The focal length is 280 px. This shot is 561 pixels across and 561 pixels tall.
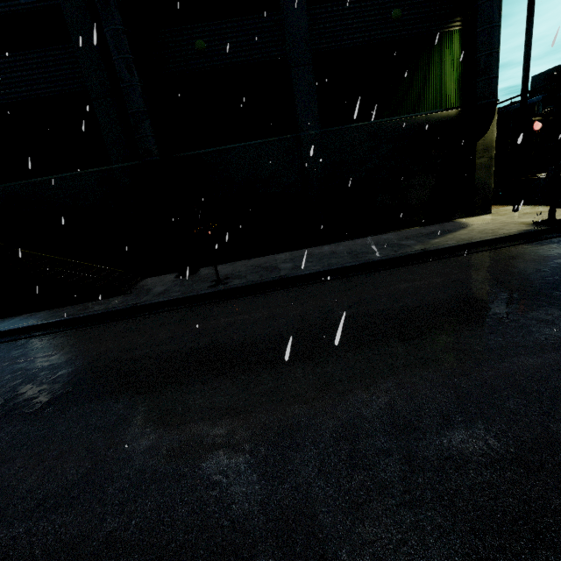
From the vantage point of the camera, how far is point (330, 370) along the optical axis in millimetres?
4777

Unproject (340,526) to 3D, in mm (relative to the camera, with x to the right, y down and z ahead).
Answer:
(554, 2268, 2588)

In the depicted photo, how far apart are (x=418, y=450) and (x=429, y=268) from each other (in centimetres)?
673

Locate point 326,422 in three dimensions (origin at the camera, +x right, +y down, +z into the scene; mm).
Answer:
(614, 1899, 3740)

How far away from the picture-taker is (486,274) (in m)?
7.52

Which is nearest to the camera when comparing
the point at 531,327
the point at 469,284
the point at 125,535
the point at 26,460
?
the point at 125,535

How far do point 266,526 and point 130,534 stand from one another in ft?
4.62

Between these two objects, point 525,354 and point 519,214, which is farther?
point 519,214

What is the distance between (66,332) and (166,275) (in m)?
4.84

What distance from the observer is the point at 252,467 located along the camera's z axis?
3303mm

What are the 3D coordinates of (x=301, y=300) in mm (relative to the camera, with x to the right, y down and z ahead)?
(614, 564, 8016)

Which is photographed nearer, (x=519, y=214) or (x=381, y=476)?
(x=381, y=476)

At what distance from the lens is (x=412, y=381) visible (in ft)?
13.8

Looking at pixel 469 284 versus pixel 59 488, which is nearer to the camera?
pixel 59 488

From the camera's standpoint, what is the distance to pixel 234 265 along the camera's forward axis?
12.7 metres

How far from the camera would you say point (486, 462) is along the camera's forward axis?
2908 millimetres

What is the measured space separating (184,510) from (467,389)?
3.82 m

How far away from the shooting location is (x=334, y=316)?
21.9 feet

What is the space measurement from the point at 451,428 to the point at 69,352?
8494mm

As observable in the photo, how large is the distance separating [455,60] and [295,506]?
16.6m

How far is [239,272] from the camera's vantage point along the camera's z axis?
1128 centimetres

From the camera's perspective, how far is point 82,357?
22.7ft

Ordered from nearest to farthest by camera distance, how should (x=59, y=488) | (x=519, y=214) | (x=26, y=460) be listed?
(x=59, y=488), (x=26, y=460), (x=519, y=214)
